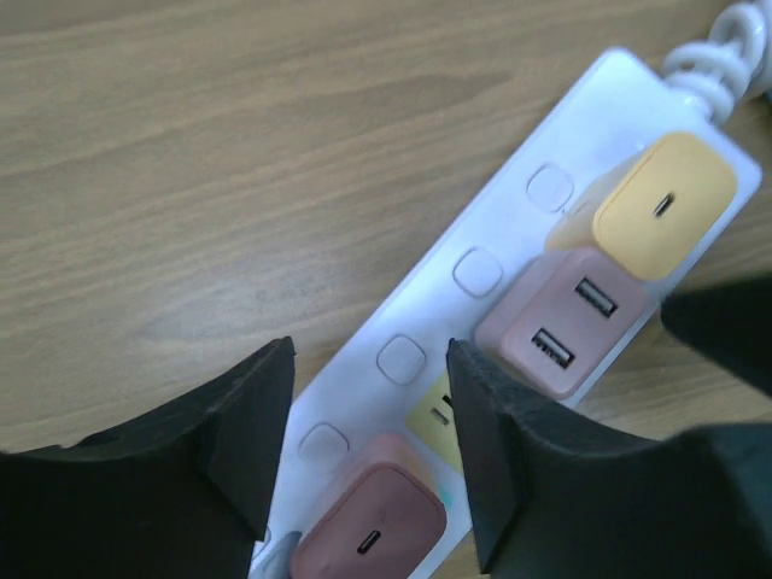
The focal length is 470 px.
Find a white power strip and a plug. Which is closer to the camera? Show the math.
White power strip: at (620, 107), depth ≈ 17.5 cm
Plug: at (649, 210), depth ≈ 13.1 cm
Comparison: 13.1 < 17.5
Closer: plug
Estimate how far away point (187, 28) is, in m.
0.202
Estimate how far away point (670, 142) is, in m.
0.132
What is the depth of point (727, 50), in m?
0.187
